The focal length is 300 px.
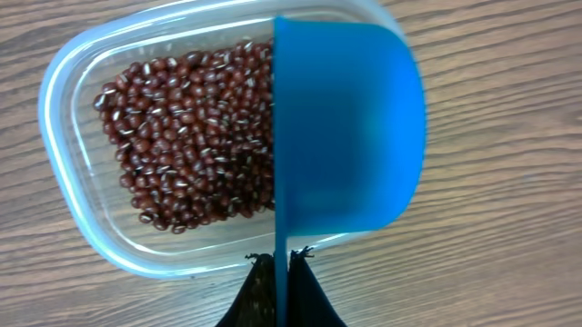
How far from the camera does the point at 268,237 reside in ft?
0.705

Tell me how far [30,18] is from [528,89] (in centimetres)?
32.7

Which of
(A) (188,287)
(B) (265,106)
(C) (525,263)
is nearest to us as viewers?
(B) (265,106)

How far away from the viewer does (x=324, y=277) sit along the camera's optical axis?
0.227 meters

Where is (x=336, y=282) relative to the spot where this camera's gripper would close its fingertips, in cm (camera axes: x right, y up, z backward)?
(3.7, -5.9, -13.4)

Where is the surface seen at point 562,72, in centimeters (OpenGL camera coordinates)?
(19.6, 6.4, -21.0)

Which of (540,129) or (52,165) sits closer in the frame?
(52,165)

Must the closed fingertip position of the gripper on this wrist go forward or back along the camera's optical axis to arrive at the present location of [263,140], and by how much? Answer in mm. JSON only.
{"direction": "forward", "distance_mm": 78}

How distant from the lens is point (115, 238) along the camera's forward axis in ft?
0.667

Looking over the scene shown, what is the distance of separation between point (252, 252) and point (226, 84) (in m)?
0.121

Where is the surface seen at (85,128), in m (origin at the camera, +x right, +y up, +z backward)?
(-0.128, 0.021, -0.185)

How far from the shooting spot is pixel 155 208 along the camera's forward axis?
174 millimetres

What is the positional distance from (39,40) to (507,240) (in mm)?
357

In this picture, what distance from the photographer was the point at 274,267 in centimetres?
8.0

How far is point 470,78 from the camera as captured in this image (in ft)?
0.670

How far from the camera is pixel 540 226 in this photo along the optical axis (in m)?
0.237

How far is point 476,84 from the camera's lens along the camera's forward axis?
206 millimetres

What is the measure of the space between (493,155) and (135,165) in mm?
246

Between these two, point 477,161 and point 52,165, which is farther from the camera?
point 477,161

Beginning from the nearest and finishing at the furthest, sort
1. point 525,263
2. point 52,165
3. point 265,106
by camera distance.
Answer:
point 265,106 → point 52,165 → point 525,263

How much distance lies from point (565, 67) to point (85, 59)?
32.2 centimetres

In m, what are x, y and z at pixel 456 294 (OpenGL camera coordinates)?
(0.139, -0.110, -0.243)

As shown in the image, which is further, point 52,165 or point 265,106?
point 52,165

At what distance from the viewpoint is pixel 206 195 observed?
177mm

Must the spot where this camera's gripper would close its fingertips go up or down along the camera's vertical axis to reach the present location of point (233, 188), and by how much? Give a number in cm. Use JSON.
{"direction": "up", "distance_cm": 1.9}

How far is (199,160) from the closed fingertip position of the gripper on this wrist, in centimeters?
9.9

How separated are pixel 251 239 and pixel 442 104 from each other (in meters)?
0.166
